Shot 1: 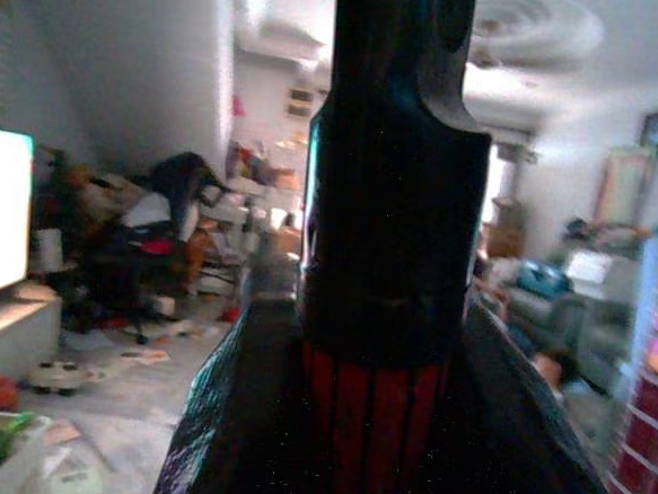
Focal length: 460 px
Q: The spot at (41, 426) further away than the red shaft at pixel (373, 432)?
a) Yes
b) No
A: a
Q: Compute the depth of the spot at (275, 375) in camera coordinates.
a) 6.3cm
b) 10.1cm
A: a
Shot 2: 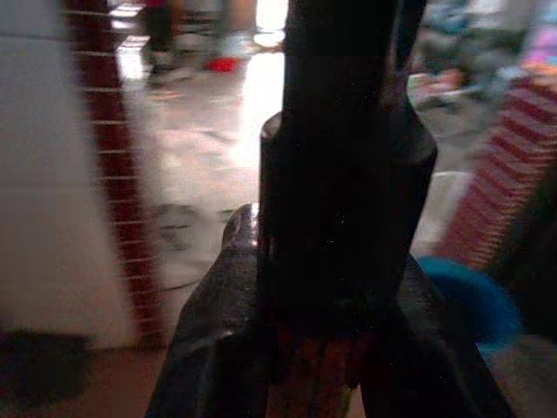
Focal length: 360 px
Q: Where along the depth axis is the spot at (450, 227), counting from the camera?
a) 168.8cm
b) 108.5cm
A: b
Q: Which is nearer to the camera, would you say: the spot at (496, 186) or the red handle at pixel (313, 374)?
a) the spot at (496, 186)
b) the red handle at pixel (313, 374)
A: b
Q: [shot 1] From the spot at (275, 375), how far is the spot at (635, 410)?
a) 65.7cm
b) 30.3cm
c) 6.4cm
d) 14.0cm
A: a
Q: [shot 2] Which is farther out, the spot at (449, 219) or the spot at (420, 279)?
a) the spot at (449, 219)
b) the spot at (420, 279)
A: a
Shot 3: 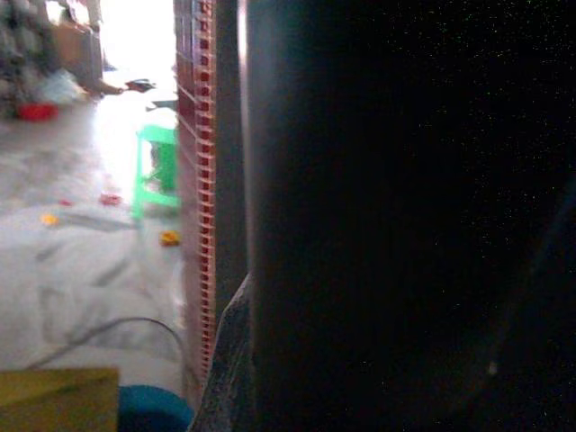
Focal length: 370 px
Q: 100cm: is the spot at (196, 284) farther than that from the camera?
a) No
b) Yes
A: a
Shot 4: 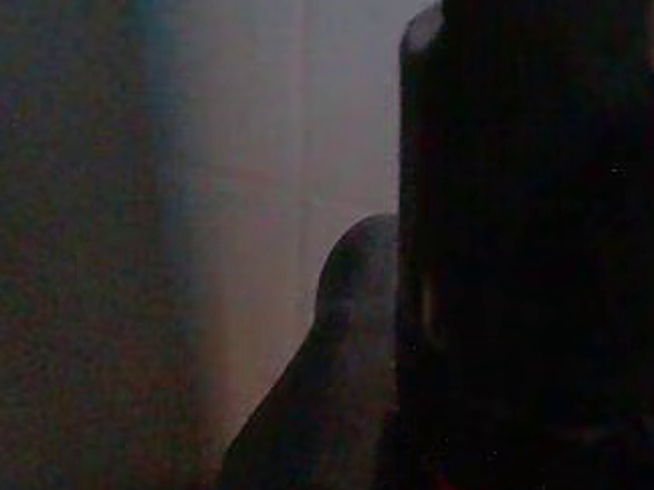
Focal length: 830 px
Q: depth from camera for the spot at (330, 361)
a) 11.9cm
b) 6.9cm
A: b
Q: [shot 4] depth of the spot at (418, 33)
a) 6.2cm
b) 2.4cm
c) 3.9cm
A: a
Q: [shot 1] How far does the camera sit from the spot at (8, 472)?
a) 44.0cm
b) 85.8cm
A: b
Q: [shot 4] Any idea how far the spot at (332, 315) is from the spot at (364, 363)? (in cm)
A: 0.9cm
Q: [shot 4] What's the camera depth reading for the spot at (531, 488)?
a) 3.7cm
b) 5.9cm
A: b
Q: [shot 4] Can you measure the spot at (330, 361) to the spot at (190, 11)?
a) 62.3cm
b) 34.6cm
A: a
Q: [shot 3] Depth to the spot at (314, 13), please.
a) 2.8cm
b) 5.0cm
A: b
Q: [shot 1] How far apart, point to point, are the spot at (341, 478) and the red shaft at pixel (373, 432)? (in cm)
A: 1.0cm
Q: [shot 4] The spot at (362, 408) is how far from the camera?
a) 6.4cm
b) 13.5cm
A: a
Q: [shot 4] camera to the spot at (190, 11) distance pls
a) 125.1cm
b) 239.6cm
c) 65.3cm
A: c
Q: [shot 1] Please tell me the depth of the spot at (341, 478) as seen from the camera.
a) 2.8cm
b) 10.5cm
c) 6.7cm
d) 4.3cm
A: c
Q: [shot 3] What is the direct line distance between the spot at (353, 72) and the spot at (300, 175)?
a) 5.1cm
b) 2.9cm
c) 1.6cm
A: c
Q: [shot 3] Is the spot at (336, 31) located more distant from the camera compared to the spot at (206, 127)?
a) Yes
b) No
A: b
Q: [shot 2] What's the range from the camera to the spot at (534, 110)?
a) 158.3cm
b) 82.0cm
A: b
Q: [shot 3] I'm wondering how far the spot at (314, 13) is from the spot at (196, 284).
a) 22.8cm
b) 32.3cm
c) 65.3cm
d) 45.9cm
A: c
